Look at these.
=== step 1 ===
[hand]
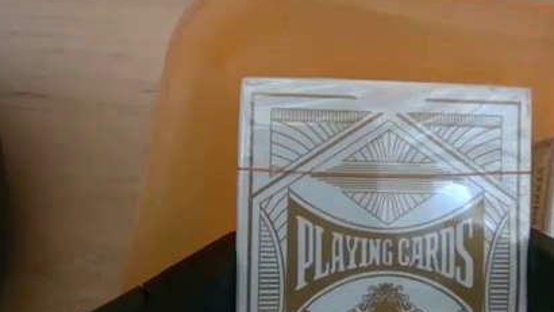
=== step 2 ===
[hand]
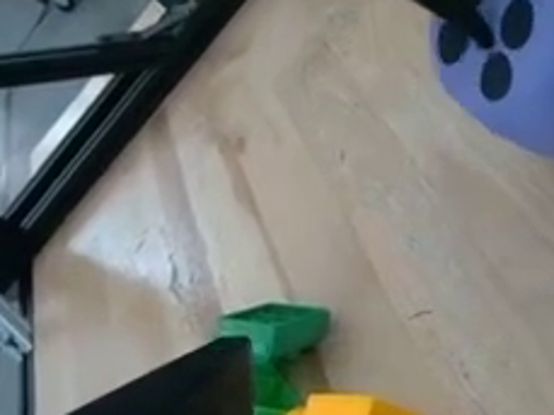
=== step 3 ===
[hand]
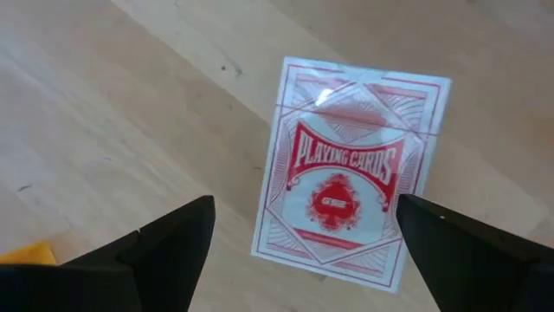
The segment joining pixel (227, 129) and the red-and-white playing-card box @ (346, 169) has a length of 6.5 centimetres.
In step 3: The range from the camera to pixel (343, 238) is 11.6 centimetres.
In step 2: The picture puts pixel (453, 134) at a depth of 36.9 centimetres.
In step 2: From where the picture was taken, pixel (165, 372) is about 9.4 centimetres away.
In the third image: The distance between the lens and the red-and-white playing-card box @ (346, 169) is 11.4 centimetres.
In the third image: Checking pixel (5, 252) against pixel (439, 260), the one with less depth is pixel (439, 260).
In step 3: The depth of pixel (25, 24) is 16.8 centimetres.
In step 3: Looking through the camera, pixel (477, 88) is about 11.6 centimetres away.
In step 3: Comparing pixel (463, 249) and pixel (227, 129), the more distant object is pixel (227, 129).
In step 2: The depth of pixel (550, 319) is 27.5 centimetres.
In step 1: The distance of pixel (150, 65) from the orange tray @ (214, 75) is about 2.3 centimetres.
